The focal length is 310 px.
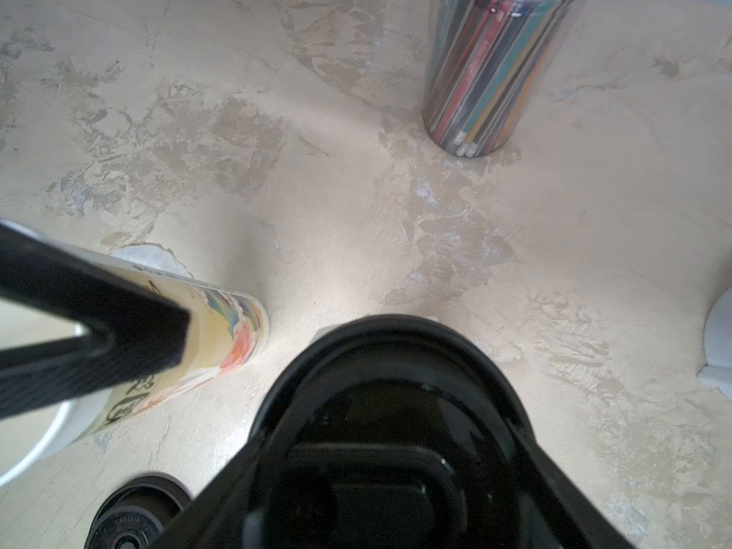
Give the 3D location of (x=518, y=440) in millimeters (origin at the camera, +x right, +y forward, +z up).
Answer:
(43, 85, -43)

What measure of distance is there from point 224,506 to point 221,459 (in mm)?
244

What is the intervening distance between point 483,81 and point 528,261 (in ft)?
0.455

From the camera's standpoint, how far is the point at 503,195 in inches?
10.53

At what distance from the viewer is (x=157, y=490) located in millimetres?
272

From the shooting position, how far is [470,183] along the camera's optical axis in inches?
10.74

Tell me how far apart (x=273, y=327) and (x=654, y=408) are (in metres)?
0.316

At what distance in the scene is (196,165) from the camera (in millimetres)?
311

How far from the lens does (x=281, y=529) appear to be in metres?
0.091

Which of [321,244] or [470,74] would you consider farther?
[321,244]

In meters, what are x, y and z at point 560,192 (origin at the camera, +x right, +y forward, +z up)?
(0.170, 0.261, 0.066)

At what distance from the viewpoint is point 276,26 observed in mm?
317

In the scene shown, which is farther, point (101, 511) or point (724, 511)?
point (101, 511)

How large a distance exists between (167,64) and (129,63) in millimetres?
40

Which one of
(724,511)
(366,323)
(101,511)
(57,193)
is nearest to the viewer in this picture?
(366,323)

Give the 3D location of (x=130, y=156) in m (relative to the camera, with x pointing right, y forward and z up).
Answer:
(-0.226, 0.321, 0.107)

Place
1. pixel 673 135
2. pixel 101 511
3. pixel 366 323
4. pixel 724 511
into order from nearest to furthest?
pixel 366 323, pixel 724 511, pixel 673 135, pixel 101 511

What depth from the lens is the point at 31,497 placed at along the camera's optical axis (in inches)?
11.59

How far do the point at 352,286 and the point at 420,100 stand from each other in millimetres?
172

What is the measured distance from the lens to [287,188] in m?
0.296

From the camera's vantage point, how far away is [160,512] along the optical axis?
26.2 centimetres

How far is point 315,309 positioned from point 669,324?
0.293m

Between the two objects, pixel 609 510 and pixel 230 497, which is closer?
pixel 230 497
